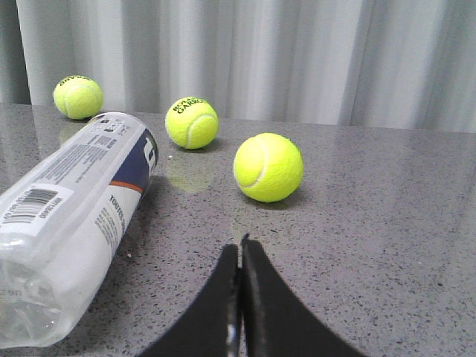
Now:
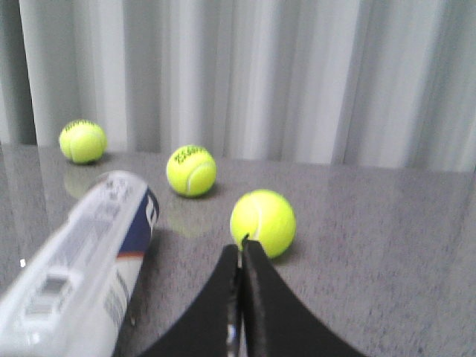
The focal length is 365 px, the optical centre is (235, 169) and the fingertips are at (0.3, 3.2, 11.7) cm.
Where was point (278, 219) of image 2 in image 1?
[285, 159]
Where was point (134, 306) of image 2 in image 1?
[130, 242]
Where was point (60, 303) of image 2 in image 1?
[45, 210]
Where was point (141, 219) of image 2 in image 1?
[139, 153]
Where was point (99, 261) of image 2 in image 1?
[91, 181]
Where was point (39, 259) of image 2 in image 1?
[26, 177]
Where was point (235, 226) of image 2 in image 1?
[239, 169]
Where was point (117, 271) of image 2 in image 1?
[112, 194]
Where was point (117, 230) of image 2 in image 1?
[112, 158]
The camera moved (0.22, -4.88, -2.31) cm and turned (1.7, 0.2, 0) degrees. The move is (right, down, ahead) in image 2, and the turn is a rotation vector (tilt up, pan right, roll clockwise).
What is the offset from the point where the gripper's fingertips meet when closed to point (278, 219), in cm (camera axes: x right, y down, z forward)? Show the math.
In image 1: (285, 159)
Lens distortion: small
Corrected for the turn = (285, 159) rotated by (-1.7, -0.2, 0) degrees = (284, 170)
Shift in y = 170 - 219 = -49 px
Pixels from centre = 170 - 169 = 1 px
Depth = (focal length × move down - pixels from centre × move ahead) / shift = (365 × (-4.88) - 1 × (-2.31)) / (-49) = (-1781.2 - (-2.31)) / (-49) = -1778.89 / (-49) = 36.3 cm
Right of the camera = (x - centre x) × depth / focal length = (278 - 235) × 36.3 / 365 = 4.3 cm
Down from the camera = (y - centre y) × depth / focal length = (219 - 169) × 36.3 / 365 = 5.0 cm
Offset = (right, down, depth) - fingertips = (4.3, 5.0, 36.3) - (0.3, 3.2, 11.7) = (4.0, 1.8, 24.6) cm
Between the fingers? no
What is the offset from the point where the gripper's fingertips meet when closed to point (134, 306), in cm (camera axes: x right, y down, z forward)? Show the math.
In image 1: (130, 242)
Lens distortion: small
Corrected for the turn = (130, 242) rotated by (-1.7, -0.2, 0) degrees = (128, 253)
Shift in y = 253 - 306 = -53 px
Pixels from centre = 253 - 169 = 84 px
Depth = (focal length × move down - pixels from centre × move ahead) / shift = (365 × (-4.88) - 84 × (-2.31)) / (-53) = (-1781.2 - (-194.04)) / (-53) = -1587.16 / (-53) = 29.9 cm
Right of the camera ≈ -8.2 cm
Down from the camera ≈ 11.1 cm
Offset = (right, down, depth) - fingertips = (-8.2, 11.1, 29.9) - (0.3, 3.2, 11.7) = (-8.5, 7.9, 18.2) cm
Between the fingers? no
